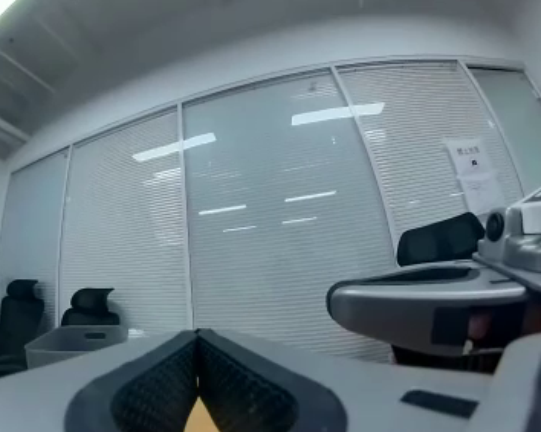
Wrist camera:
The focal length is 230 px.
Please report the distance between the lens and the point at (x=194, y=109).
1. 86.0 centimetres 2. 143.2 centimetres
2
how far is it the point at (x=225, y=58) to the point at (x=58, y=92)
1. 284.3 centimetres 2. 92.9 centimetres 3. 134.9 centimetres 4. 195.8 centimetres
4
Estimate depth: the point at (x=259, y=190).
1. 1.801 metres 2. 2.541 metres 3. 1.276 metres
3
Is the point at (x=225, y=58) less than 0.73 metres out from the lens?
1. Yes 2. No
2
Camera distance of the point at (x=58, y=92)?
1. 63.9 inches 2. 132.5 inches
1
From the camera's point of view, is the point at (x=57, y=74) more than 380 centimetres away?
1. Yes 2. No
2
